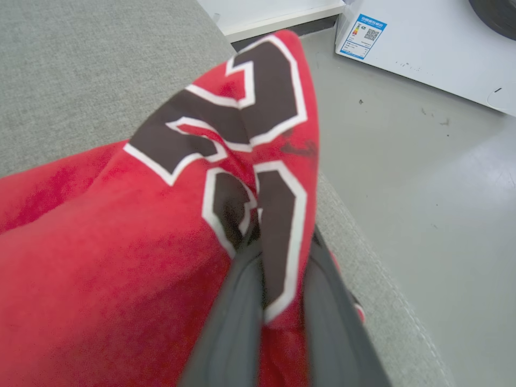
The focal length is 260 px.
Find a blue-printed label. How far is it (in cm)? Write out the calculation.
Location: (367, 30)
Endpoints: (350, 30), (374, 44)
Size in pixels = √((374 − 350)² + (44 − 30)²) = 28 px
Real size ≈ 7.6 cm
Distance from the camera = focal length × real size ÷ size in pixels = 260 × 7.6 ÷ 28 = 70.6 cm
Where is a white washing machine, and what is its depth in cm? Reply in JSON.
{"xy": [508, 52], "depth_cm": 64.0}
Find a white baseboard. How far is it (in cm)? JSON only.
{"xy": [235, 33], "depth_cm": 56.1}
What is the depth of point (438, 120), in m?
0.72
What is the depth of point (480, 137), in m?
0.71
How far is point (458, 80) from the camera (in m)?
0.76
